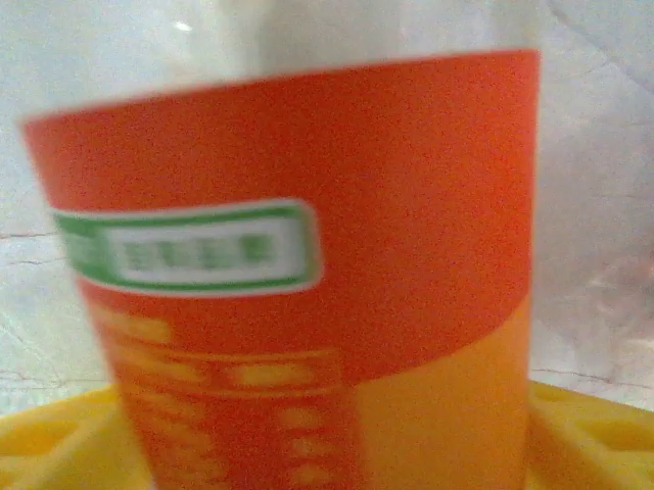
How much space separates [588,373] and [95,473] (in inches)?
4.70

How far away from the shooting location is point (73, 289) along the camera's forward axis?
3.41 inches

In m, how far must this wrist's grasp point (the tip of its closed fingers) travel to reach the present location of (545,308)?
0.060

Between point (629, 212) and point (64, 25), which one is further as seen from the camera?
point (629, 212)

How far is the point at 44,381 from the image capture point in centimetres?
9.3

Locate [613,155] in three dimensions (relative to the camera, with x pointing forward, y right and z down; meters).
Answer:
(0.090, 0.066, -0.020)

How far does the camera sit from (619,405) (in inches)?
2.90

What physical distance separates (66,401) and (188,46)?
0.233ft

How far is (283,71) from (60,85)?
0.136 feet

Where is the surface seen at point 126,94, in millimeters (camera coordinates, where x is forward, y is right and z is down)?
(75, -37, -29)

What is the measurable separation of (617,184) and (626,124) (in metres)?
0.013

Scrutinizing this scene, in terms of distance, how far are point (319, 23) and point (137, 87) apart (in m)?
0.036

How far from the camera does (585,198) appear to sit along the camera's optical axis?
0.092 meters

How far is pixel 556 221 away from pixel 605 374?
0.051m

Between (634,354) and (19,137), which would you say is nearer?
(19,137)

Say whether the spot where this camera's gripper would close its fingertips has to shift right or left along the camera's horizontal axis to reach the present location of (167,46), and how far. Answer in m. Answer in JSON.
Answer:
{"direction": "left", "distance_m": 0.029}

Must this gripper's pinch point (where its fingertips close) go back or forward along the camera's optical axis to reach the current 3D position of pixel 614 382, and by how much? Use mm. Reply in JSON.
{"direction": "forward", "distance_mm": 19}

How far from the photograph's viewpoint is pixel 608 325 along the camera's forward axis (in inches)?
4.14

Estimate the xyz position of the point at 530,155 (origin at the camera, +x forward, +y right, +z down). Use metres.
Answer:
(0.085, 0.045, -0.019)

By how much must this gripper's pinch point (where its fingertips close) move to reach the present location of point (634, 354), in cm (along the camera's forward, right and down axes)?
(1.7, 8.5, -0.5)

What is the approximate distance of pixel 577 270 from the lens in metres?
0.099

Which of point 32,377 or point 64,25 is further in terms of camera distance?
point 32,377

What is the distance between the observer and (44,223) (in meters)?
0.081

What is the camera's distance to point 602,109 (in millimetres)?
86

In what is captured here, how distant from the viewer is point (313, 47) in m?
0.076
